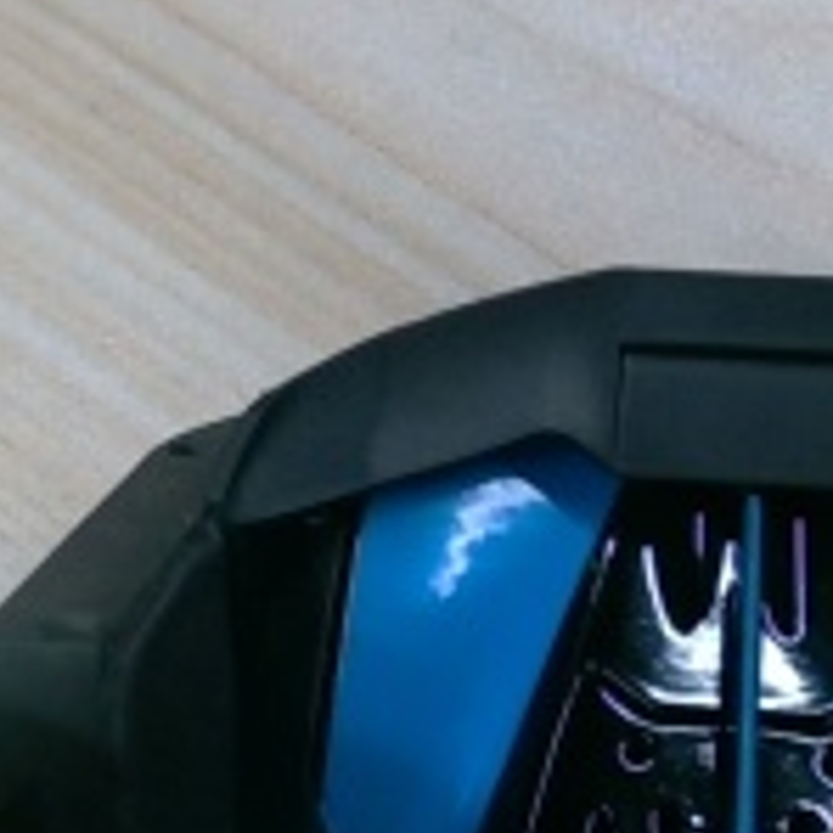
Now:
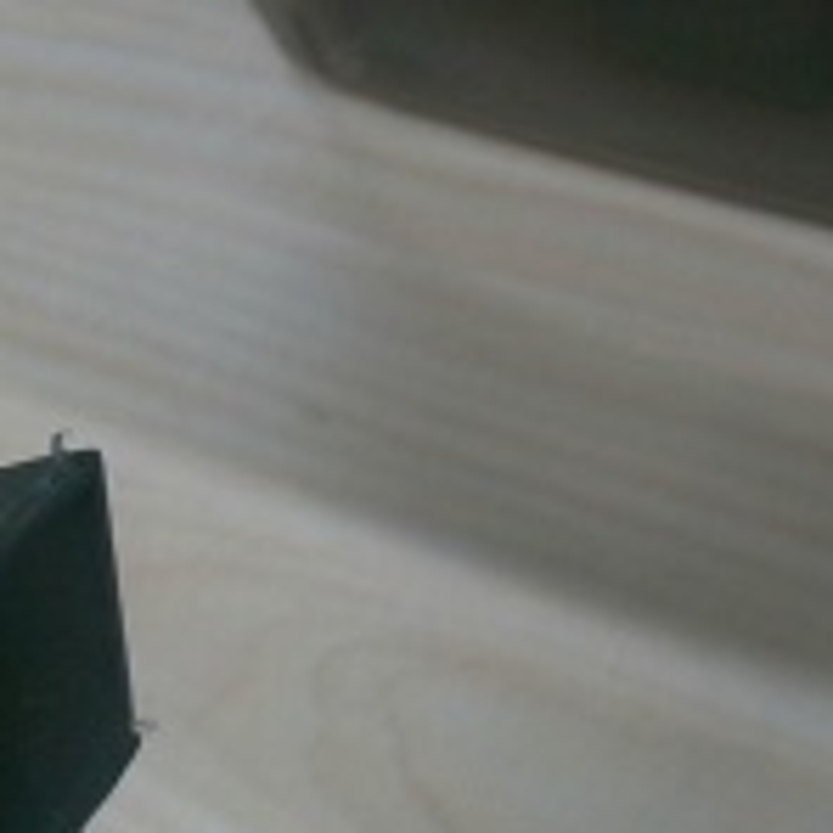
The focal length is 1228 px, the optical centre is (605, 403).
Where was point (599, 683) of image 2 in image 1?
out of view
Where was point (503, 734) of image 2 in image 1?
out of view
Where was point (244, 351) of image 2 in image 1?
out of view
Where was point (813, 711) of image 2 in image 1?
out of view
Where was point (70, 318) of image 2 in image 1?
out of view
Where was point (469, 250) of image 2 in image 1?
out of view
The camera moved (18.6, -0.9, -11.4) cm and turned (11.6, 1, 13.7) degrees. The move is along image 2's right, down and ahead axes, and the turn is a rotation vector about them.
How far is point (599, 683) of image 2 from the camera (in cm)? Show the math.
Match in image 1: out of view, so can't triangulate
Estimated depth ~ 20.2 cm
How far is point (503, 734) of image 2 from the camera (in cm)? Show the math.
Match in image 1: out of view, so can't triangulate
Estimated depth ~ 20.0 cm
